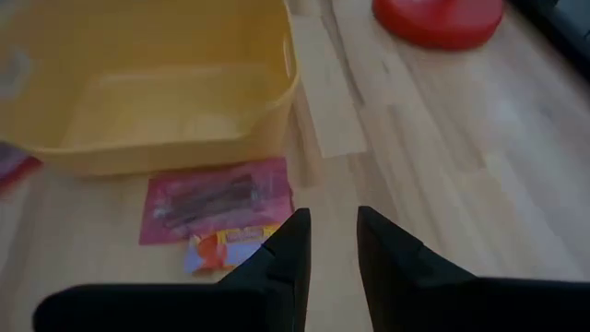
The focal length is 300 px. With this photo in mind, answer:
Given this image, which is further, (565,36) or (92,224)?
(565,36)

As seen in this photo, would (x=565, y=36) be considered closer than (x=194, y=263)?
No

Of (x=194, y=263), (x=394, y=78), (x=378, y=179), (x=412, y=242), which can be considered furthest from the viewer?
(x=394, y=78)

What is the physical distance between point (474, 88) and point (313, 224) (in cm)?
22.2

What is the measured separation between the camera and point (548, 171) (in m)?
0.25

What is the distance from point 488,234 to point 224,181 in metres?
0.20

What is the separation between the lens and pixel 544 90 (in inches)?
11.96

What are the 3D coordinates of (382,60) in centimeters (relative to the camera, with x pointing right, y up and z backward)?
(9.0, 11.5, -32.1)

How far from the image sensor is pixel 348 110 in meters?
0.28

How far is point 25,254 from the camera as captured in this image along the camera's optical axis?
8.07 inches

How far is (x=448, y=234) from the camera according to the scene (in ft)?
0.72

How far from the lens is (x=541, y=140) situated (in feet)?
0.89

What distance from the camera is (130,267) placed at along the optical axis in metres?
0.20

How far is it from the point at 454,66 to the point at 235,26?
0.23 metres

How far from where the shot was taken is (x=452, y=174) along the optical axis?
24.9 cm

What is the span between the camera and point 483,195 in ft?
0.79

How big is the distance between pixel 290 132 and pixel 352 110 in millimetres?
64

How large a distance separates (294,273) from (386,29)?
356 mm

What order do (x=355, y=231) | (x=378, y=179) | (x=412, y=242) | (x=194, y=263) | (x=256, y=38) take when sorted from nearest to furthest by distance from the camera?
1. (x=412, y=242)
2. (x=194, y=263)
3. (x=355, y=231)
4. (x=378, y=179)
5. (x=256, y=38)

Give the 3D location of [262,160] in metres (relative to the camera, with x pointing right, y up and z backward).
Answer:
(-0.028, 0.006, -0.241)

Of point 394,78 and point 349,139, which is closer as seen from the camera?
point 349,139

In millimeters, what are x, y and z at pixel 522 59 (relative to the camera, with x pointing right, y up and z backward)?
(249, 120, -329)

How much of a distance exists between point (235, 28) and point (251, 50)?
2.4cm
